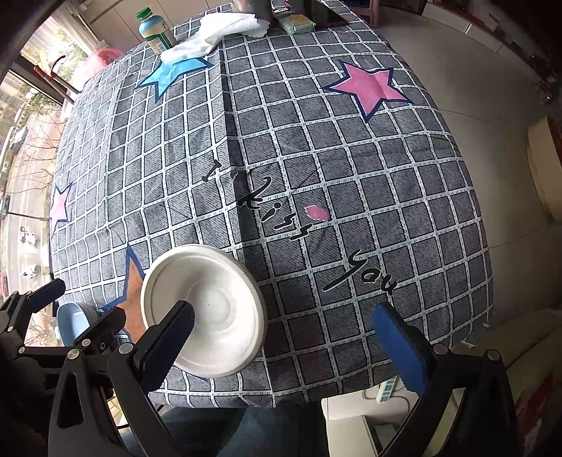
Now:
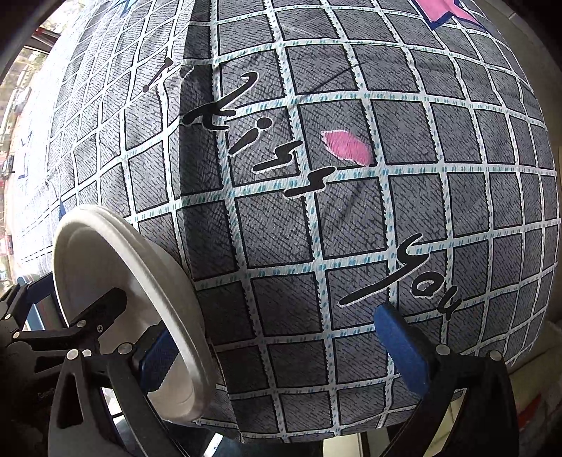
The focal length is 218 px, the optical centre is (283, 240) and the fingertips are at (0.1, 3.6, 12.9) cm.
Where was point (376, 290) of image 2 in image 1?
[340, 281]
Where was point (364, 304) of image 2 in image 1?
[336, 289]
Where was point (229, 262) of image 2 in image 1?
[265, 273]
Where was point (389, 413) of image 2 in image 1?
[372, 367]
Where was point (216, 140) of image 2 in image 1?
[254, 214]
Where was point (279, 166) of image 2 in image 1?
[286, 226]
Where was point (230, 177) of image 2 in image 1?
[263, 232]
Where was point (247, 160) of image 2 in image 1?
[271, 223]
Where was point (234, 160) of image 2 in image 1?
[264, 224]
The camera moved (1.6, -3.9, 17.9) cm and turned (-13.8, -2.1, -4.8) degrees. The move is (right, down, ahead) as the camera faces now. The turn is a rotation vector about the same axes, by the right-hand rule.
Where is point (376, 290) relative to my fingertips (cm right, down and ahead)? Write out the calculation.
Match in image 1: (340, 281)
Lens distortion: small
With the camera's turn undone = (340, 281) rotated by (13.8, 2.1, 4.8) degrees = (346, 233)
Shift in y = 233 - 290 = -57 px
Pixels from centre = 233 - 240 = -7 px
Depth = (focal length * move down - pixels from centre * move ahead) / shift = (218 * (-3.9) - (-7) * 17.9) / (-57) = (-850.2 - (-125.3)) / (-57) = -724.9 / (-57) = 12.7 cm
Right of the camera: about 5.9 cm
Down from the camera: about 3.2 cm
Offset = (right, down, depth) - fingertips = (5.9, 3.2, 12.7) - (0.1, 3.6, 12.9) = (5.8, -0.4, -0.2) cm
Between the fingers? no
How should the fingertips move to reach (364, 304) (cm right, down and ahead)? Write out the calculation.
Match in image 1: (336, 289)
Lens distortion: small
With the camera's turn undone = (336, 289) rotated by (13.8, 2.1, 4.8) degrees = (341, 240)
Shift in y = 240 - 304 = -64 px
Pixels from centre = 240 - 240 = 0 px
Depth = (focal length * move down - pixels from centre * move ahead) / shift = (218 * (-3.9) - 0 * 17.9) / (-64) = (-850.2 - 0) / (-64) = -850.2 / (-64) = 13.3 cm
Right of the camera: about 5.3 cm
Down from the camera: about 4.3 cm
Offset = (right, down, depth) - fingertips = (5.3, 4.3, 13.3) - (0.1, 3.6, 12.9) = (5.2, 0.7, 0.4) cm
Between the fingers? no
